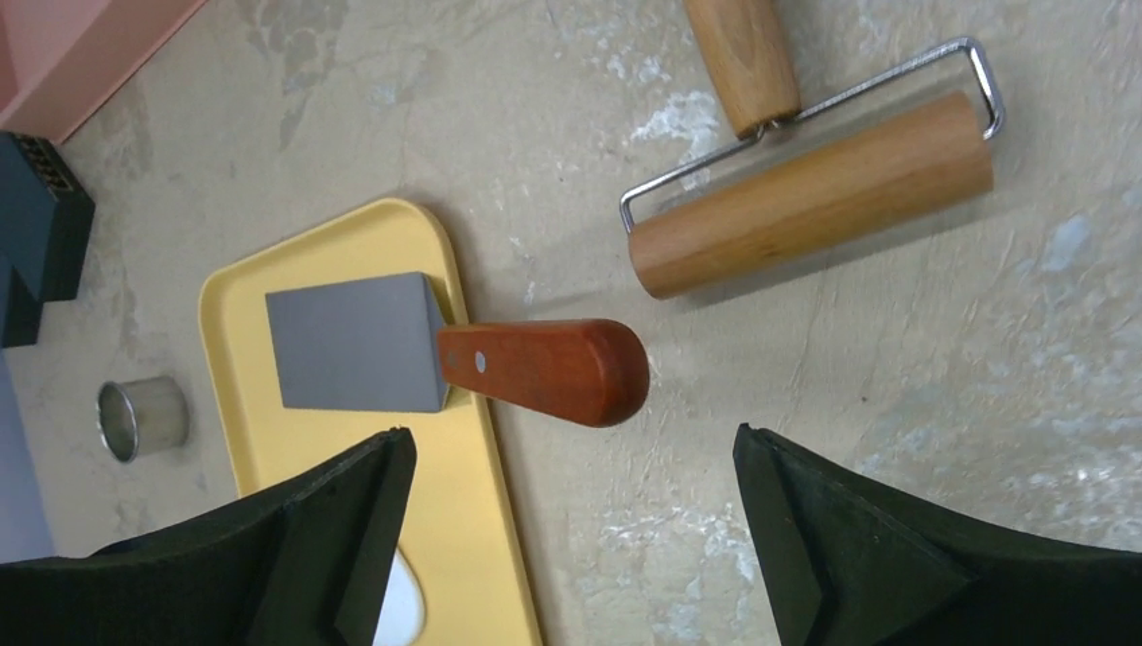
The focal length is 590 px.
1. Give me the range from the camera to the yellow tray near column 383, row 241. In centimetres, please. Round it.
About 30 cm
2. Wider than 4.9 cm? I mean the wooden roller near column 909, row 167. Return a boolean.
False
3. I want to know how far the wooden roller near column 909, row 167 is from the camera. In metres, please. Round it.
About 0.16 m
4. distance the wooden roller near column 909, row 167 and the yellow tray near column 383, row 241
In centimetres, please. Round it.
About 24 cm
